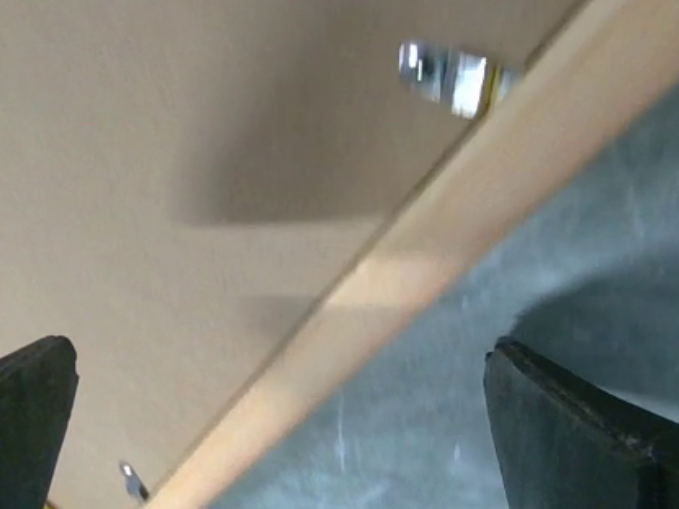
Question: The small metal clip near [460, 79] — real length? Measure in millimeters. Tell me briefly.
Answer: Looks like 19 mm.

